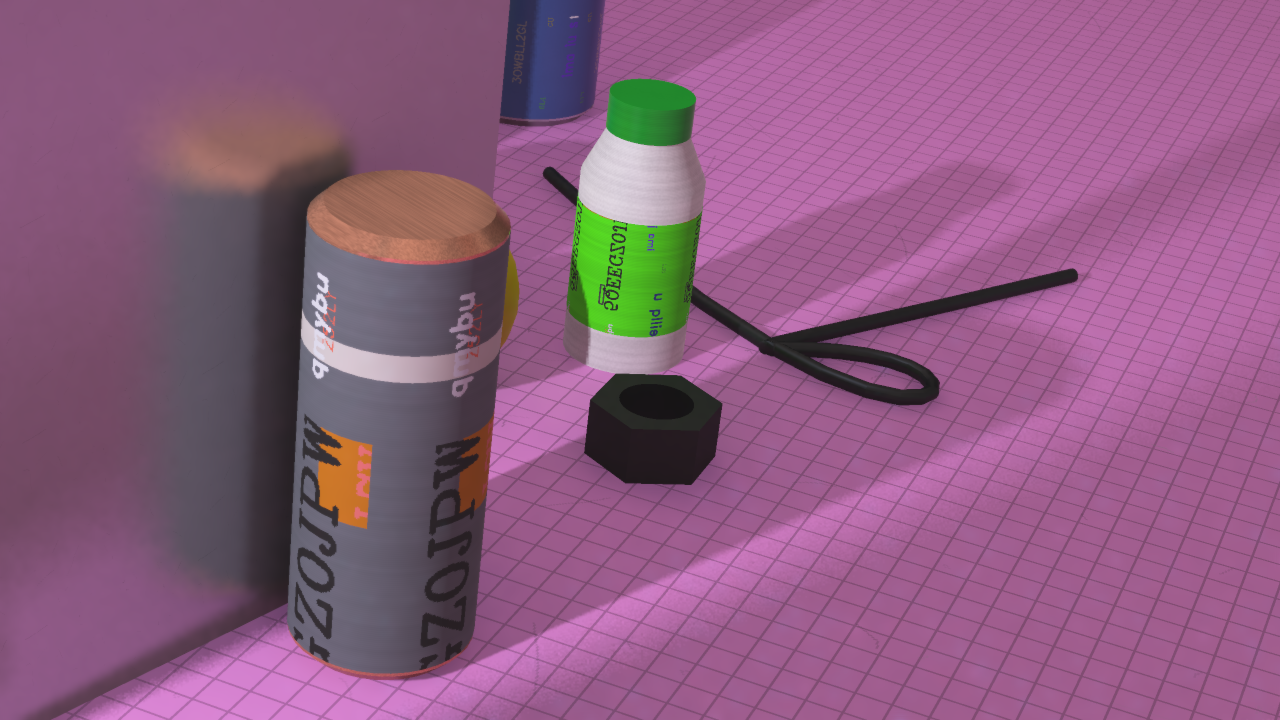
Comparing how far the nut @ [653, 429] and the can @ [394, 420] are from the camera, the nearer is the can.
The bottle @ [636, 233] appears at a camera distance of 806 mm.
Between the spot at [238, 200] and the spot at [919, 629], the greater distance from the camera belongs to the spot at [919, 629].
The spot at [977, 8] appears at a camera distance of 1262 mm.
